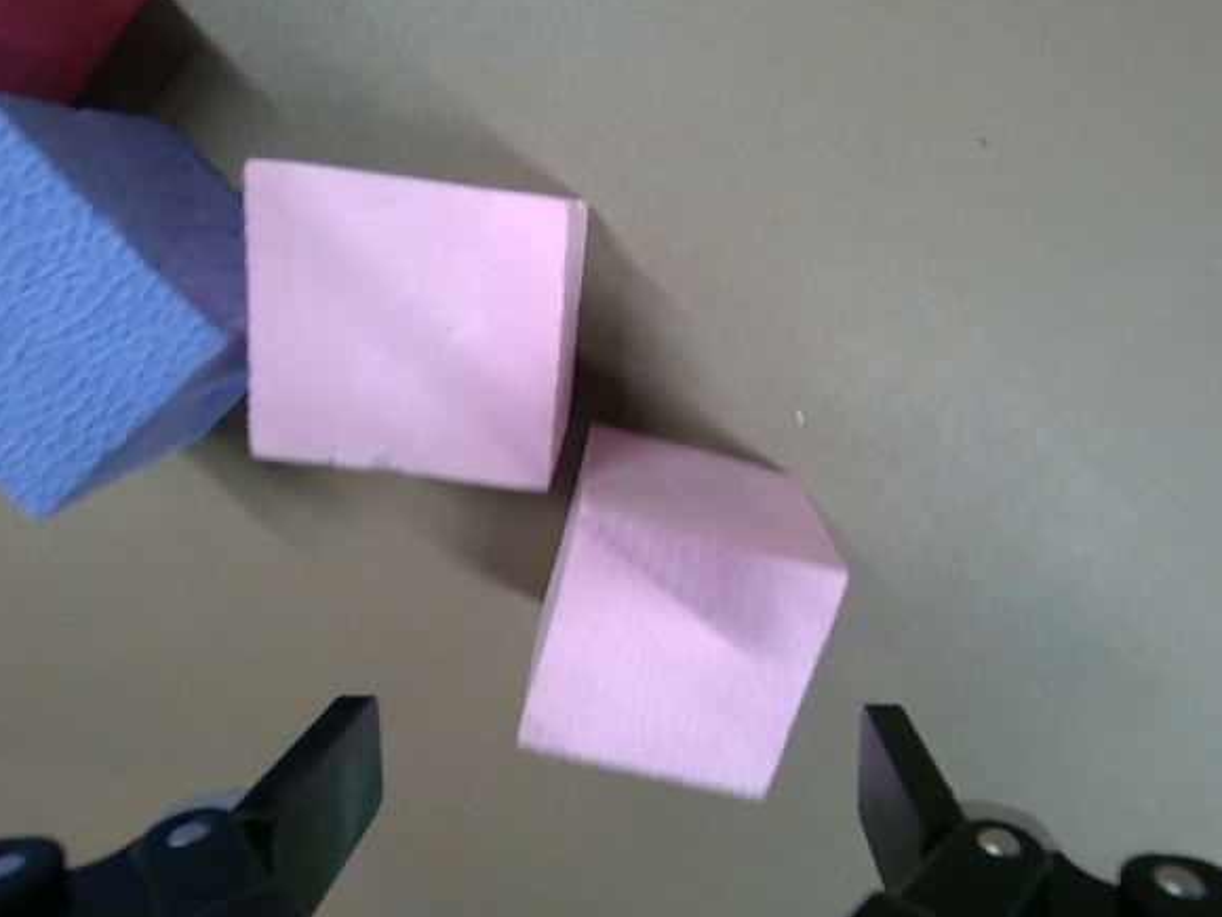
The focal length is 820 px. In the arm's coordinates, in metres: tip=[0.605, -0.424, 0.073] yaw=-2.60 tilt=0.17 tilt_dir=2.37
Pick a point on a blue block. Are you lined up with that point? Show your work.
Blue block: pixel (97, 302)
Spot straight below the gripper: (622, 702)
Gap right in the image ≈ -0.099 m
Gap up in the image ≈ 0.090 m
Image right, in the arm's axes = (cos(yaw), sin(yaw)) = (cos(-2.60), sin(-2.60)) = (-0.857, -0.516)
Image up, in the arm's axes = (-sin(yaw), cos(yaw)) = (0.516, -0.857)
Move = gap right * image right + gap up * image up = -0.099 * (-0.857, -0.516) + 0.090 * (0.516, -0.857) = (0.131, -0.026) m
New position = tip + move = (0.605, -0.424) + (0.131, -0.026) = (0.736, -0.450) m
Distance to move = sqrt(0.131^2 + (-0.026)^2) = 0.134 m
Lined up (within 0.02 m)? 0.134 >= 0.02, so no
